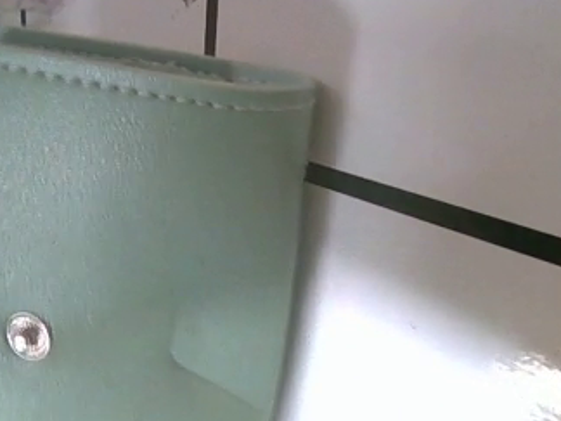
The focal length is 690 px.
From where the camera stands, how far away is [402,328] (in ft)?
0.383

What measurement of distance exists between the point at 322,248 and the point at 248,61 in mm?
40

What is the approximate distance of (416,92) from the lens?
0.356ft

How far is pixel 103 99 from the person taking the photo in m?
0.110

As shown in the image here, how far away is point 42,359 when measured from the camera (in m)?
0.125

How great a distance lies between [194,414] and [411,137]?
0.221ft

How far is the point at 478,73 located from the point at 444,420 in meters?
0.056

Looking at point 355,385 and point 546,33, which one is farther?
point 355,385

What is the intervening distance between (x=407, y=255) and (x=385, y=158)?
0.054 feet

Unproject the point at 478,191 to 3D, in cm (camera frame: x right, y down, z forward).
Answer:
(2.9, -0.3, 10.3)

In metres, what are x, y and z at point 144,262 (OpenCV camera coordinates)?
(-0.024, 0.009, 0.119)

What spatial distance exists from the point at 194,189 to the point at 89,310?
3.0 centimetres

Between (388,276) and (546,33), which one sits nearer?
(546,33)

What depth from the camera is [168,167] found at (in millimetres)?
114

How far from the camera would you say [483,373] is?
106 millimetres

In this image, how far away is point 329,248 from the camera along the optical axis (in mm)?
127

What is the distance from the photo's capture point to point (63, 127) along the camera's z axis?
111 millimetres

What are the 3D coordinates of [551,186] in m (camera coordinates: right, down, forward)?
(0.037, -0.003, 0.094)

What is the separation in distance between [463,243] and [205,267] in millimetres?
45

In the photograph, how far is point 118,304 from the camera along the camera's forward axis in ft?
0.399
